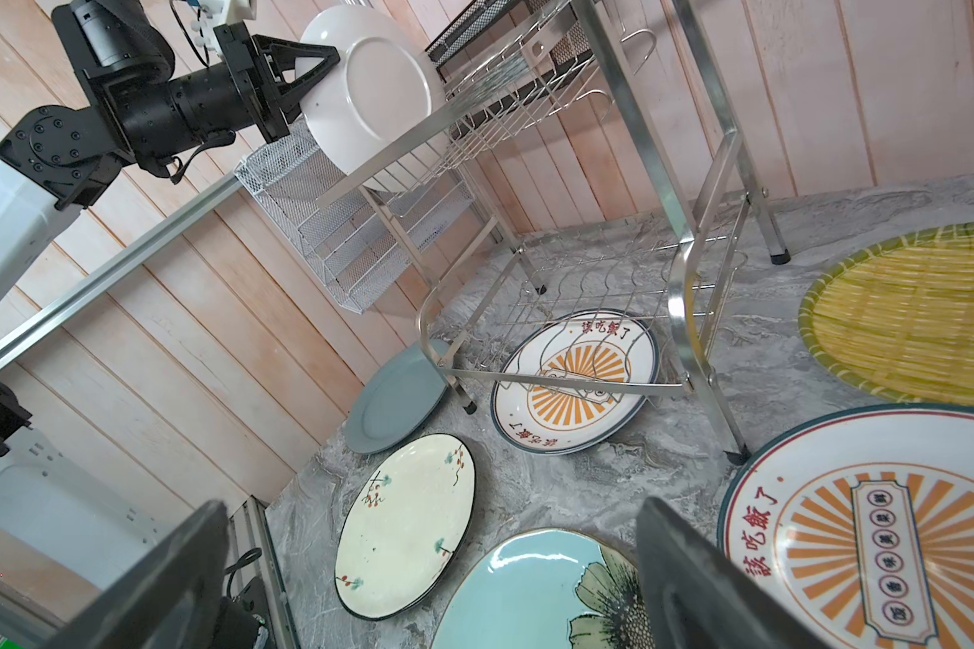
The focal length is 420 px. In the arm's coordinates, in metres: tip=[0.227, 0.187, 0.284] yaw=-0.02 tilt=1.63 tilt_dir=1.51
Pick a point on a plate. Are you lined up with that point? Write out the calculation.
Plate: pixel (372, 86)
Going straight down, the gripper lands: below the picture
Error right in the picture ≈ -0.001 m
Error up in the picture ≈ 0.408 m
Picture right, in the arm's axes = (cos(yaw), sin(yaw)) = (cos(-0.02), sin(-0.02)) = (1.000, -0.020)
Picture up, in the arm's axes = (-sin(yaw), cos(yaw)) = (0.020, 1.000)
Move = error right × picture right + error up × picture up = -0.001 × (1.000, -0.020) + 0.408 × (0.020, 1.000) = (0.007, 0.408) m
Target = tip + move = (0.227, 0.187) + (0.007, 0.408) = (0.234, 0.595) m
Length of the move = √(0.007² + 0.408²) = 0.408 m
Lined up (within 0.02 m)? 0.408 ≥ 0.02, so no
